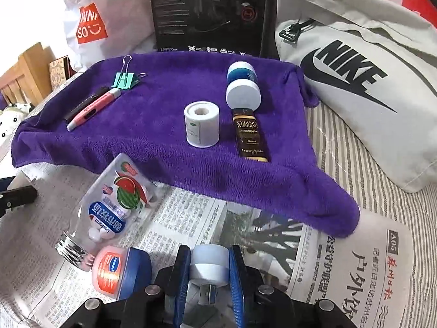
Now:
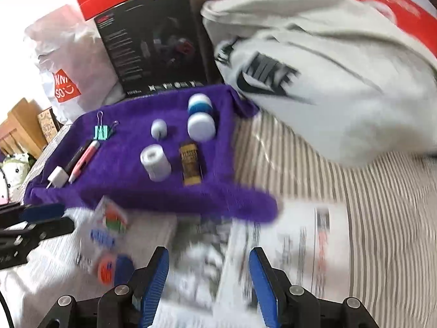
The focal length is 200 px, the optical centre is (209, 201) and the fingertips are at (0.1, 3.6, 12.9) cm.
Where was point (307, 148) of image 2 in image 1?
[369, 157]
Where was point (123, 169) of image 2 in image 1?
[149, 126]
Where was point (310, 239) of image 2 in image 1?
[381, 262]
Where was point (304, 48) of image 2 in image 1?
[393, 54]
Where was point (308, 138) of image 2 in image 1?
[375, 147]
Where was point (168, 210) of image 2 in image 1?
[214, 191]
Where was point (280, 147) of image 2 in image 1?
[345, 149]
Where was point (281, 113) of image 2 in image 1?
[350, 112]
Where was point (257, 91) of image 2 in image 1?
[327, 81]
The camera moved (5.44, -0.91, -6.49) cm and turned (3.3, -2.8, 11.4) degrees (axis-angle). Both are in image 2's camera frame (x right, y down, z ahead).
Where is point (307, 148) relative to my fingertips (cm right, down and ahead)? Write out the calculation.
Same point in image 1: (369, 157)
Lens distortion: too large to triangulate
Depth ≈ 23.3 cm
Right of the camera ≈ 12.9 cm
Down from the camera ≈ -6.9 cm
Offset = (right, down, depth) − fingertips = (12.9, -6.9, 23.3) − (0.1, 3.6, 12.9) = (12.8, -10.5, 10.4) cm
Would the fingertips close on that exact spot? no
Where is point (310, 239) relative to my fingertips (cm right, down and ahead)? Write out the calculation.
Same point in image 1: (381, 262)
Lens distortion: too large to triangulate
Depth ≈ 16.3 cm
Right of the camera ≈ 9.2 cm
Down from the camera ≈ 3.5 cm
Offset = (right, down, depth) − fingertips = (9.2, 3.5, 16.3) − (0.1, 3.6, 12.9) = (9.1, -0.1, 3.4) cm
Would the fingertips close on that exact spot? no
